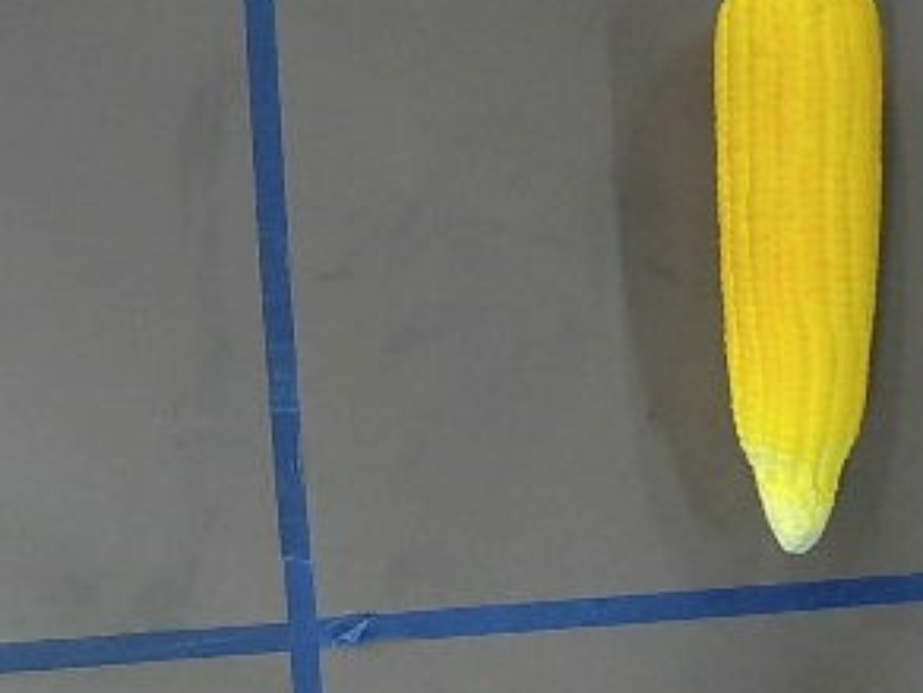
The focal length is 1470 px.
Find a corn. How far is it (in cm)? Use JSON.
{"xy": [798, 30], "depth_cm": 44.4}
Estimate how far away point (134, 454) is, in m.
0.49
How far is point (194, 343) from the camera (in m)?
0.49
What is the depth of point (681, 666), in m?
0.50
